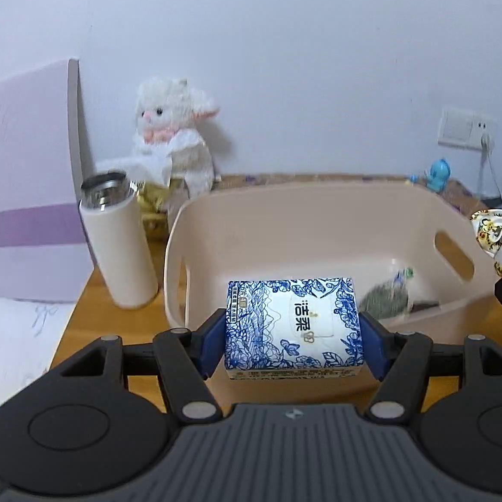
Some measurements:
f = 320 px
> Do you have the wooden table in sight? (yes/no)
yes
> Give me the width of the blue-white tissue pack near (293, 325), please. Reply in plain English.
It measures about 5.8 centimeters.
